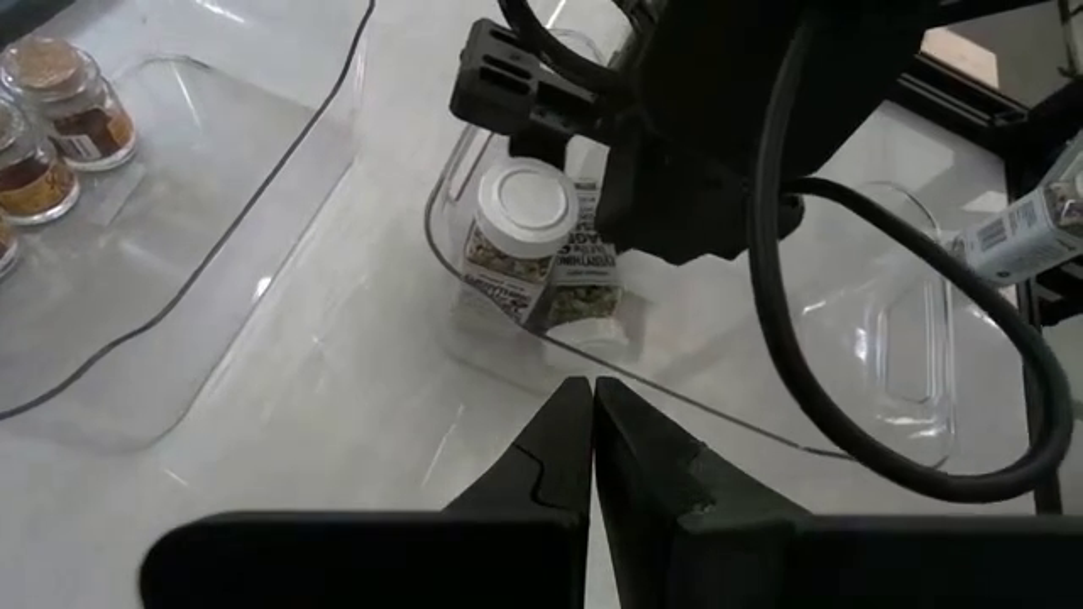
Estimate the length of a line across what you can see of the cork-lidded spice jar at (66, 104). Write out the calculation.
True span ≈ 3.6 cm
Endpoints: (43, 124), (102, 76)
Span in the image = √((102 − 43)² + (124 − 76)²) = 76 px
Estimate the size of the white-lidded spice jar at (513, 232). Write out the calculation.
True span ≈ 6.5 cm
Endpoints: (485, 293), (546, 164)
Span in the image = √((546 − 485)² + (293 − 164)²) = 143 px
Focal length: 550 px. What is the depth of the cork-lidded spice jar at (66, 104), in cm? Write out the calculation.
Distance = focal length × true span / span in the image = 550 × 3.6 / 76 = 26.1 cm
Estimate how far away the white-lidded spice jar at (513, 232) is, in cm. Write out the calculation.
Distance = focal length × true span / span in the image = 550 × 6.5 / 143 = 25.0 cm
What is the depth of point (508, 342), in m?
0.326
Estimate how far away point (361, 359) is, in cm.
30.2
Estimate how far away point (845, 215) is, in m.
0.448
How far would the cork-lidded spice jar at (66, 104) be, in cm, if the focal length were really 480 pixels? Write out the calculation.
Distance = focal length × true span / span in the image = 480 × 3.6 / 76 = 22.7 cm
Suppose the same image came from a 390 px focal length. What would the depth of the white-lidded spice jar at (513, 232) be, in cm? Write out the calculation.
Distance = focal length × true span / span in the image = 390 × 6.5 / 143 = 17.7 cm
